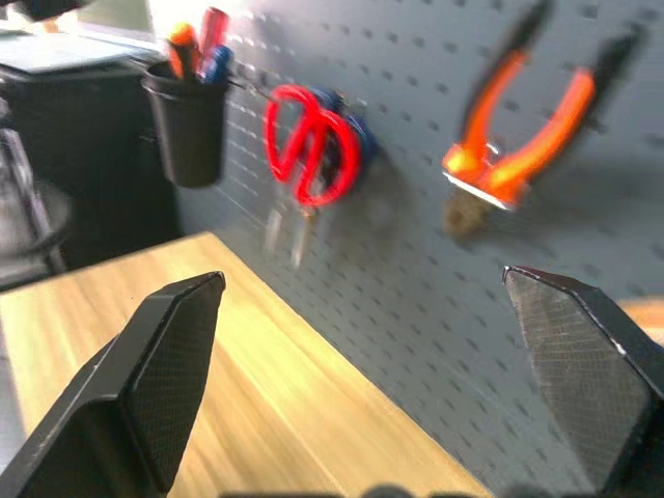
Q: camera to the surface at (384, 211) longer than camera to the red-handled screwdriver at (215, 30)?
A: no
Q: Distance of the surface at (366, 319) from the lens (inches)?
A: 15.6 in or so.
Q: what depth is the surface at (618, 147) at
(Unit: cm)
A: 19.7 cm or so.
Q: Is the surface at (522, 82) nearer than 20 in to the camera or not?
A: yes
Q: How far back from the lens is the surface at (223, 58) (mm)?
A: Around 390 mm.
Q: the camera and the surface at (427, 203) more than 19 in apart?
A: no
